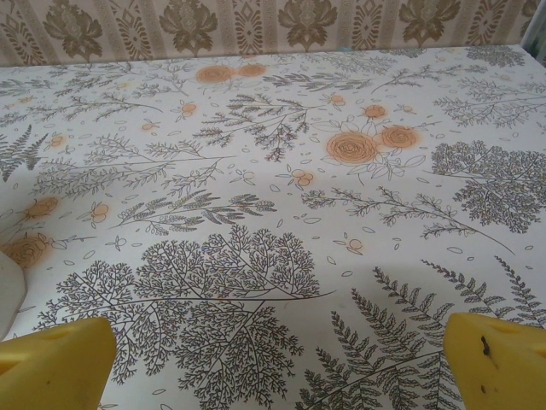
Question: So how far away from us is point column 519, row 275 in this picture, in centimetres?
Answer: 18.6 cm

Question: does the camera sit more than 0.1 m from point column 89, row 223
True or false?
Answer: True

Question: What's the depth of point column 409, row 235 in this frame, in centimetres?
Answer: 20.7 cm

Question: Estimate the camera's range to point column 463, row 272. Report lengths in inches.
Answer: 7.4 in

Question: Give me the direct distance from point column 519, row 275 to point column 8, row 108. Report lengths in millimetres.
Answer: 450 mm

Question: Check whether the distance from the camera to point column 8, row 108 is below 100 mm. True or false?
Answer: False

